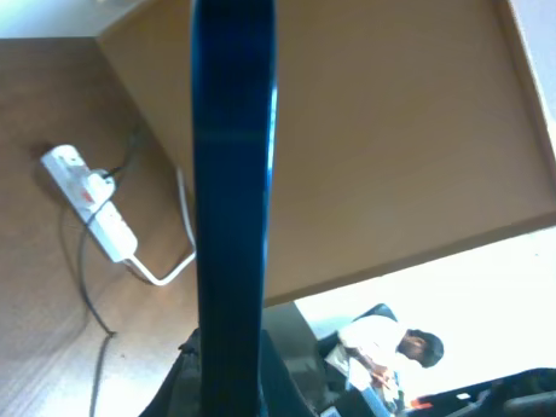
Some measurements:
Estimate how far the point at (x=502, y=295) lies from the point at (x=501, y=230) in the physical scene. A rough figure will do. Don't use digits.
Answer:
One hundred eighty-two centimetres
Tell me: the point at (x=473, y=128) or the point at (x=502, y=295), which is nearer the camera?
Answer:
The point at (x=473, y=128)
What's the length of the vector from the point at (x=509, y=343) to the point at (x=73, y=325)? A rough figure will do. Don't use digits.
Answer:
Two hundred eighty centimetres
need distance the point at (x=473, y=128) to the point at (x=482, y=105)
A rough figure will do. Don't use digits.
Answer:
Five centimetres
Depth of the point at (x=482, y=105) from the viewer? A rough figure will do. Don't use digits.
Answer:
Eighty-five centimetres
The point at (x=501, y=230) is how far from the camera? A rough figure will do. Don't use digits.
Answer:
Ninety-four centimetres
